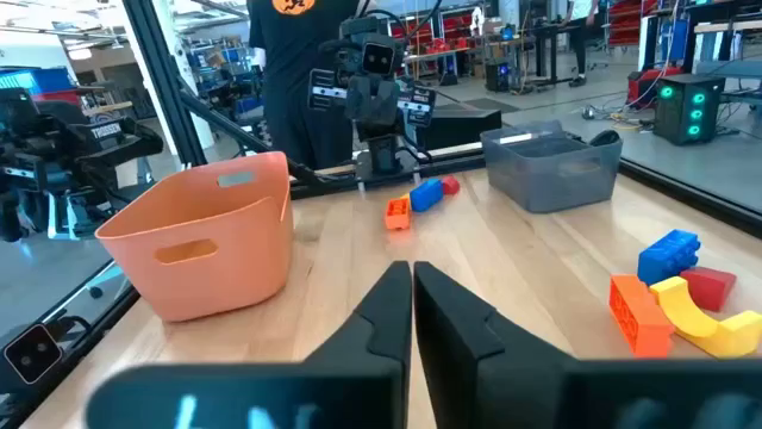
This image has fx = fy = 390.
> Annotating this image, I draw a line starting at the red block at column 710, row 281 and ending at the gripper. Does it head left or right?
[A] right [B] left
B
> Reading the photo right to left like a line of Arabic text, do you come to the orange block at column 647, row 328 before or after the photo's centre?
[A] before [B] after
A
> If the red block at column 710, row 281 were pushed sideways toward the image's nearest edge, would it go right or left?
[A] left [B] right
B
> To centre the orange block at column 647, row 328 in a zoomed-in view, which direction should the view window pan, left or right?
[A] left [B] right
B
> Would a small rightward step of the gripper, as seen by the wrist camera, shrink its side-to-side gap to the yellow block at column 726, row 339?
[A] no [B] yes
B
